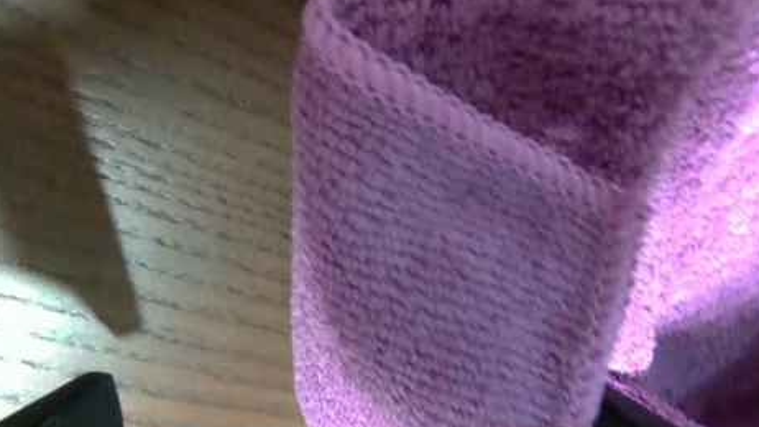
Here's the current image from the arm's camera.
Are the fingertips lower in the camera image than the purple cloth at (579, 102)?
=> yes
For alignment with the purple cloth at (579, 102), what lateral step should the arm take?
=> right 42 millimetres
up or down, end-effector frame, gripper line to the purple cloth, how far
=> up 50 millimetres
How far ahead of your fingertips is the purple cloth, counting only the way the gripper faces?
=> 18 millimetres
